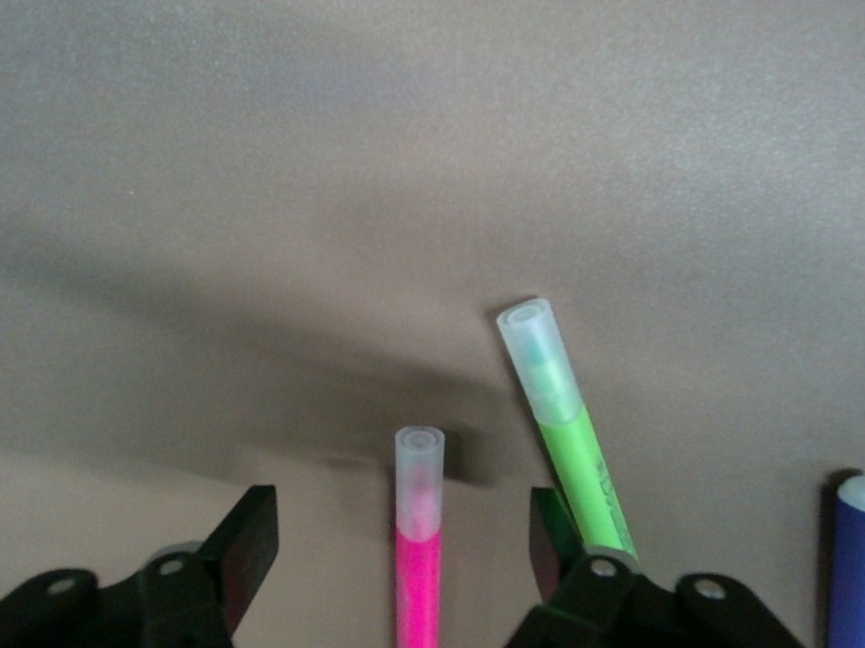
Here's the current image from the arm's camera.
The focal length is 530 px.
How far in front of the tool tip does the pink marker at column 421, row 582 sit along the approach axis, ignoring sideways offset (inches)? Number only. 0.5
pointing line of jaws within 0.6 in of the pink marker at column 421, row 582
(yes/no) no
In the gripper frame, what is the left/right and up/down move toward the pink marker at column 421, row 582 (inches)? right: 0.2; down: 1.0
